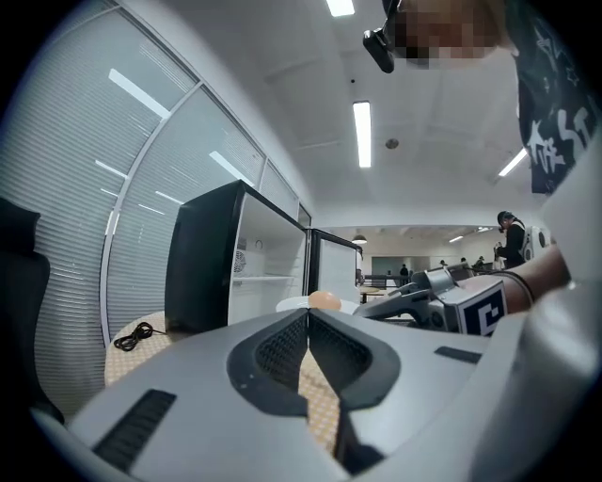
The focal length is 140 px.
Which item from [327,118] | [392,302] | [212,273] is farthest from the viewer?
[327,118]

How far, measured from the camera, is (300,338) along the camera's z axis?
9.3 cm

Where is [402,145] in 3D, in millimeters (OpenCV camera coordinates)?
(2033, -1954, 2237)

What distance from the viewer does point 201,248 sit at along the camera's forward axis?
29.5 cm

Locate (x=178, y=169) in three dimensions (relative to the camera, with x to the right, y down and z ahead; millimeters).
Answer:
(-817, -465, 697)

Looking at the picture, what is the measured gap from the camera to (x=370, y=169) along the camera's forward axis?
3.103m

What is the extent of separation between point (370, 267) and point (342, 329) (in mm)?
5279

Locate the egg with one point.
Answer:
(324, 299)

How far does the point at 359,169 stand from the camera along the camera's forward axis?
3104 millimetres

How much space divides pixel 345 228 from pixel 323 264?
9.739ft

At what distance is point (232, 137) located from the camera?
3.679ft

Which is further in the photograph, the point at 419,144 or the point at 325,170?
the point at 325,170

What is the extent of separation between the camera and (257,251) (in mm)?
641

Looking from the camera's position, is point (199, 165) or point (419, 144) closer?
point (199, 165)

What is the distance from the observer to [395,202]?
2.976 m

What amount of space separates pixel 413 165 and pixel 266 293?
157.67 inches

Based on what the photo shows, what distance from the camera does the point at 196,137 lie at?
772 mm

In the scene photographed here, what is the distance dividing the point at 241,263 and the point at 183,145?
95.5 cm
